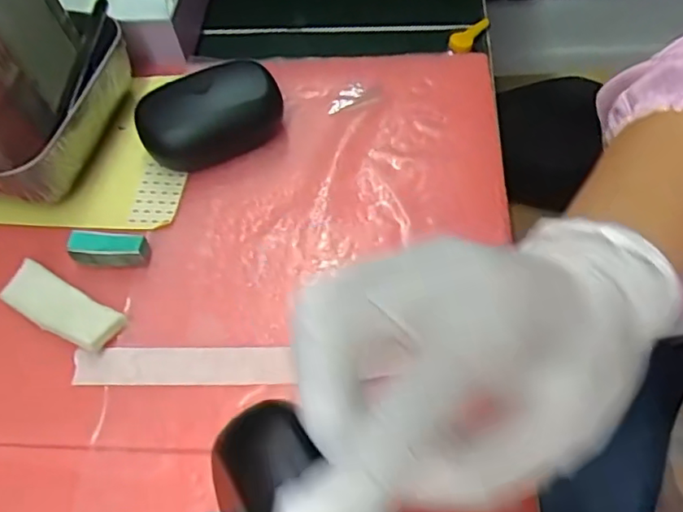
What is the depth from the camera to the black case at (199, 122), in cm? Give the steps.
Edges: (141, 141), (279, 88)
Physical size across the view ~ 8.8 cm
Size in the image = sqrt((279 - 141)**2 + (141 - 88)**2) = 148 px
Focal length ~ 580 px
Distance = focal length * physical size / size in the image = 580 * 8.8 / 148 = 34.5 cm
